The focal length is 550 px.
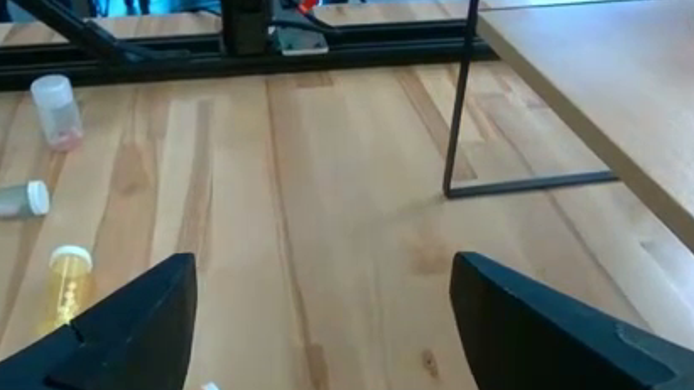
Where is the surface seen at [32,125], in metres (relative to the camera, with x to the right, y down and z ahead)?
(-0.301, -0.066, 0.490)

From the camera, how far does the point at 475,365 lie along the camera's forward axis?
0.100m

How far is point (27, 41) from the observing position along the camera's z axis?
2.008 ft

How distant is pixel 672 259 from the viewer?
0.405 m

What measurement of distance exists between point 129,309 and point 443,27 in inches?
24.52

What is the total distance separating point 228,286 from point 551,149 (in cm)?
31.0

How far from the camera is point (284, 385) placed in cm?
30.8

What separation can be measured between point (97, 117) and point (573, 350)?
1.701 feet

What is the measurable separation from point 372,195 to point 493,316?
1.137 ft

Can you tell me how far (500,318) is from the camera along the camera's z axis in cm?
9.1

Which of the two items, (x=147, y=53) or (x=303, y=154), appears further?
(x=147, y=53)

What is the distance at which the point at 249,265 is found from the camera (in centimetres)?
37.5

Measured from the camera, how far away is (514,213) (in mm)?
433

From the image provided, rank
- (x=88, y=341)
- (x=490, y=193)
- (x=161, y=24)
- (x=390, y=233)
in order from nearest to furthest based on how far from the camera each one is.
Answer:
(x=88, y=341)
(x=390, y=233)
(x=490, y=193)
(x=161, y=24)

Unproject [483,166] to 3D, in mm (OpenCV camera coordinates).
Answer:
(114, -25, 477)

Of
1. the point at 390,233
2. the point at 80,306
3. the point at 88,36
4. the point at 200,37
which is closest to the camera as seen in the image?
the point at 80,306

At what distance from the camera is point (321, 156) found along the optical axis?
1.561ft

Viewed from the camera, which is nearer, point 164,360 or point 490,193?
point 164,360

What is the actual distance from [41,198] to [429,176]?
1.017ft

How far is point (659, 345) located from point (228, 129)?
1.509 ft

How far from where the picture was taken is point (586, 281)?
1.257 ft

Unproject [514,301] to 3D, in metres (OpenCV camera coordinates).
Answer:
(0.025, 0.016, 0.087)

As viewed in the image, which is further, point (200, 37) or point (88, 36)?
point (200, 37)
